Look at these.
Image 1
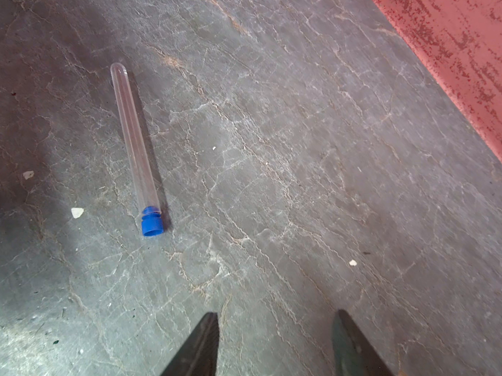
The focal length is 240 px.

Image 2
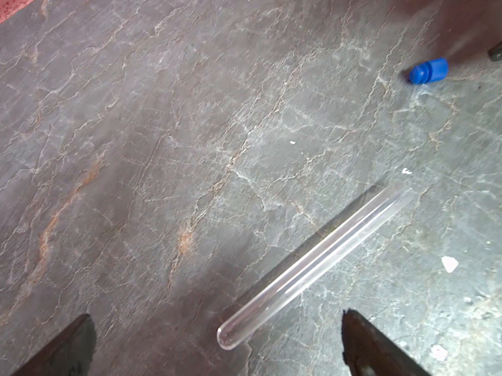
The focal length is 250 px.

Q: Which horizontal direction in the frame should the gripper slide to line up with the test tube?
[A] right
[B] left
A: [A] right
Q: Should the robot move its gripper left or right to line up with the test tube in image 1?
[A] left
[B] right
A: [A] left
